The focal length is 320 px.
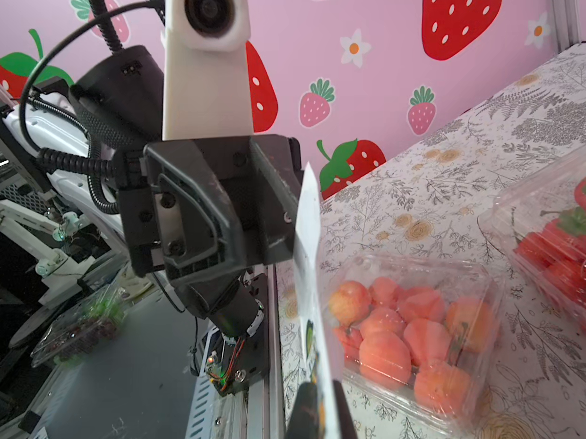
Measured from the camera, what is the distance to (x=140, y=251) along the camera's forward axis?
0.203 m

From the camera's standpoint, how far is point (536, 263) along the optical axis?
0.819 feet

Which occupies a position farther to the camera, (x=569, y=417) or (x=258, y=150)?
(x=569, y=417)

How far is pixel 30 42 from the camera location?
60.2cm

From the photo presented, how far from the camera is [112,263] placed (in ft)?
4.019

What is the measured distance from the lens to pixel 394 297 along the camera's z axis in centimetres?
31.8

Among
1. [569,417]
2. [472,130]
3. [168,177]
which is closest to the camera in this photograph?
[168,177]

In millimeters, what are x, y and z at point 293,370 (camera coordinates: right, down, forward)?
(2, 169, 379)

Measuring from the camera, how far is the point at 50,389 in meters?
0.704

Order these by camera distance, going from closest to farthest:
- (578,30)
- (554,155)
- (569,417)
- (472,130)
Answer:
(569,417), (554,155), (472,130), (578,30)

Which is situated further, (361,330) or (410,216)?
(410,216)

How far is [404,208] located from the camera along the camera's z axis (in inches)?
19.84

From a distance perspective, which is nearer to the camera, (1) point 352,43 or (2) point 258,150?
(2) point 258,150

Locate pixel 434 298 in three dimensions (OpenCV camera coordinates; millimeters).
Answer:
(134, 70, 292)

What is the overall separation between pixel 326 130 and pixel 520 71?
17.85 inches

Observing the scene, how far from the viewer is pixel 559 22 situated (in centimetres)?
63.0

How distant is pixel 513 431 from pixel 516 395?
2.6 centimetres

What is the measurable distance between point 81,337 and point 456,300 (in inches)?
29.54

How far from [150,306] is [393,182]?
58.9cm

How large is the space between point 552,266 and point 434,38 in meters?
0.561

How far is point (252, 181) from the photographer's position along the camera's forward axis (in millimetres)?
169

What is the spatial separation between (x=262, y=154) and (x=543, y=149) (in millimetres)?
464

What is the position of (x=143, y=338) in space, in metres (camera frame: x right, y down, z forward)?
(-0.288, 0.217, 0.643)
